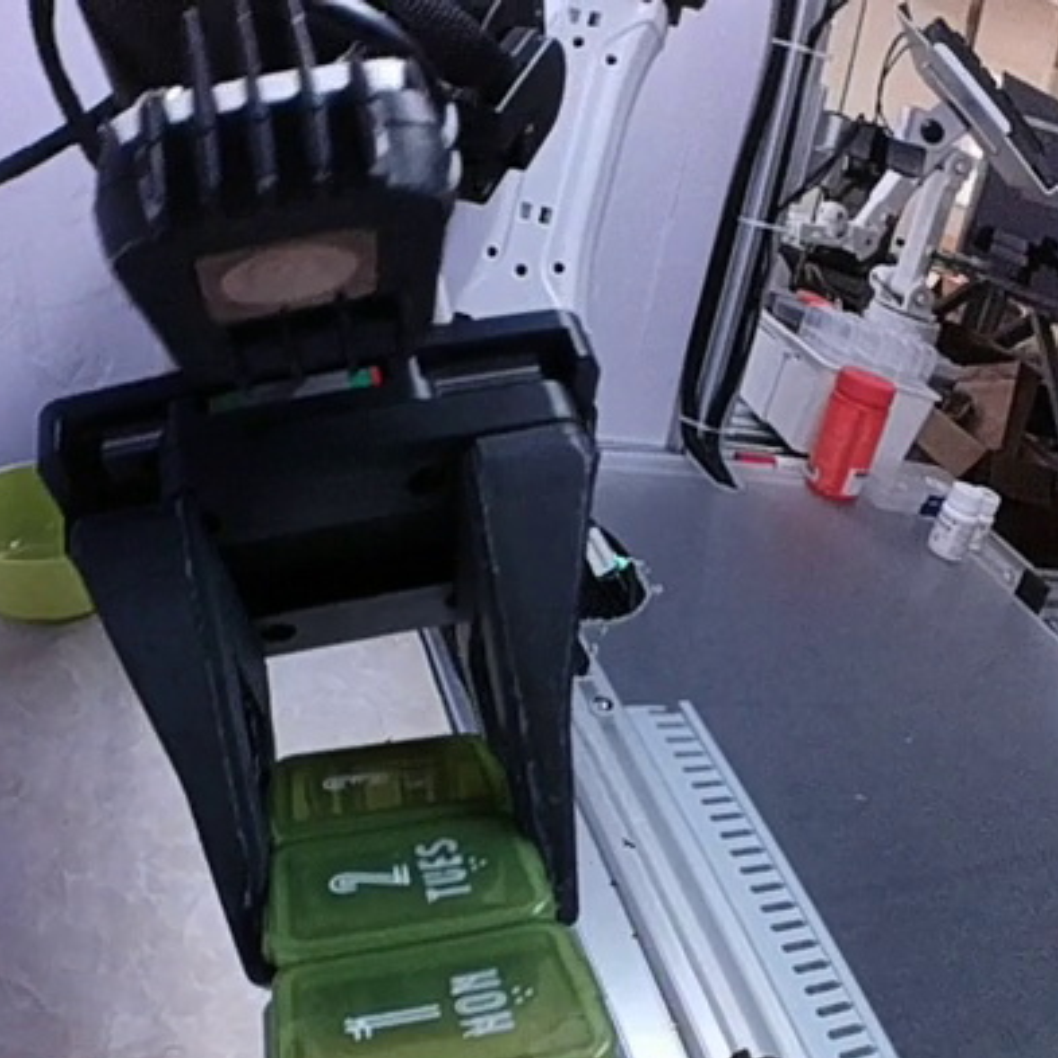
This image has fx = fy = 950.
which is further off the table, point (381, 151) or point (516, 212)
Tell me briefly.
Point (381, 151) is higher.
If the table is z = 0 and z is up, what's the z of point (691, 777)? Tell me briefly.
Its height is 0.0 centimeters.
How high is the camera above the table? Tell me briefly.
It's 28.5 centimeters up.
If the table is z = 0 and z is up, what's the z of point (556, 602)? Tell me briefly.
It's 20.9 centimeters up.
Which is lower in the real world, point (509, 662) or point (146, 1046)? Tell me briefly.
Point (146, 1046) is lower.
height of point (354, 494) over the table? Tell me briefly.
It's 21.3 centimeters up.
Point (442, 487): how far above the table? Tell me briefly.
Its height is 21.4 centimeters.
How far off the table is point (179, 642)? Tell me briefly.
Its height is 19.7 centimeters.
